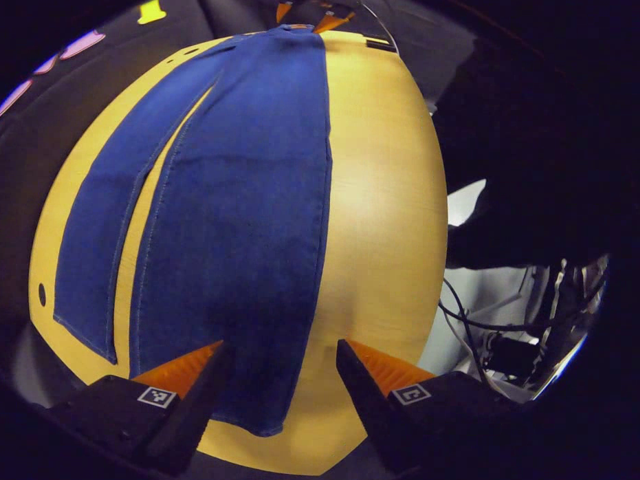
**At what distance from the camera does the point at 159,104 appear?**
about 21 cm

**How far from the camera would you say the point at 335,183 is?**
about 19 cm

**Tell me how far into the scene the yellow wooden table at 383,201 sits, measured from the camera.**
about 18 cm

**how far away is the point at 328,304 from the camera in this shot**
about 16 cm

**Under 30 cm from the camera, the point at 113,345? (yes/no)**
yes

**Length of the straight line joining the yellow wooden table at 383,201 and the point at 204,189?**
about 16 cm

